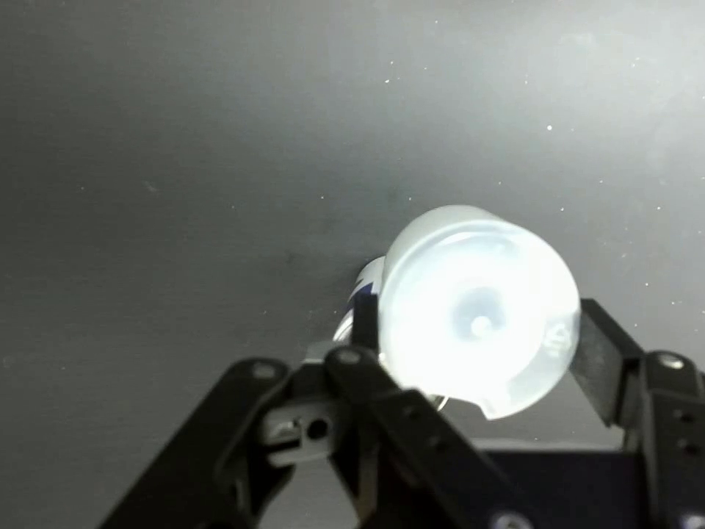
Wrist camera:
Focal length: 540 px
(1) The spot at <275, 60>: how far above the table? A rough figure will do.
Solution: It's 0 mm up.
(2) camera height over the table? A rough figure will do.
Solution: The camera is at 405 mm.
